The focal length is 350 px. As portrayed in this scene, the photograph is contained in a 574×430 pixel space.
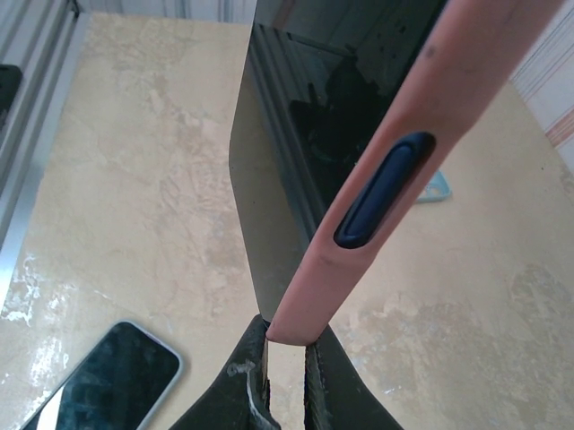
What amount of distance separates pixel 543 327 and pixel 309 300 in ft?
1.393

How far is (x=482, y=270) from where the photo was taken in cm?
40.4

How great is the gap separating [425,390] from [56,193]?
41.9 centimetres

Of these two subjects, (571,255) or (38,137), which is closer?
(38,137)

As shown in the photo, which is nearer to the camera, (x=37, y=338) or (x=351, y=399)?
(x=351, y=399)

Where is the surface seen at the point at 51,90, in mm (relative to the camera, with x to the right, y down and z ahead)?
(-304, -159, 457)

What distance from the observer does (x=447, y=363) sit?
0.341 metres

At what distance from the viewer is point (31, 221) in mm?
351

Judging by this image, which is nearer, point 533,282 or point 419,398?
point 419,398

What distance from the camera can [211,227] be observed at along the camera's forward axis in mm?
379

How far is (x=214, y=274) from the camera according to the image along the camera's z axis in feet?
1.154

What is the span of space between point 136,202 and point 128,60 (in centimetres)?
24.3

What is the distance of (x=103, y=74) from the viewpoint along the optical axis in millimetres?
475

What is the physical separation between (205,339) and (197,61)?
0.398 meters

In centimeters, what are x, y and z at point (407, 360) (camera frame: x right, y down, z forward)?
(11.8, 14.2, 33.7)

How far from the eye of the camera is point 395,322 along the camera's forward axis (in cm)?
35.5

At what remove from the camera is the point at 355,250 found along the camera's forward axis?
62mm

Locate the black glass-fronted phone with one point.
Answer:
(296,125)
